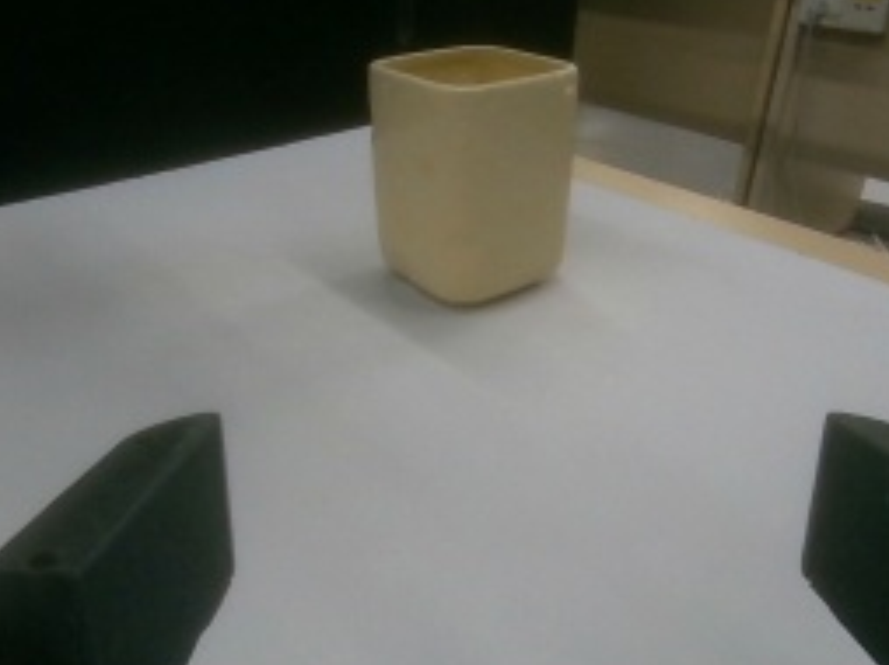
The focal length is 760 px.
What is the longest dimension of the cream square cup, in metres? Answer: Approximately 0.143 m
How far are the cream square cup at (x=474, y=173) and the white table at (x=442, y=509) from each other, in metres? Answer: Approximately 0.165 m
Which is closer to where the photo was taken from, the white table or the cream square cup? Answer: The white table
width of the cream square cup, in metres? Answer: Approximately 0.099 m
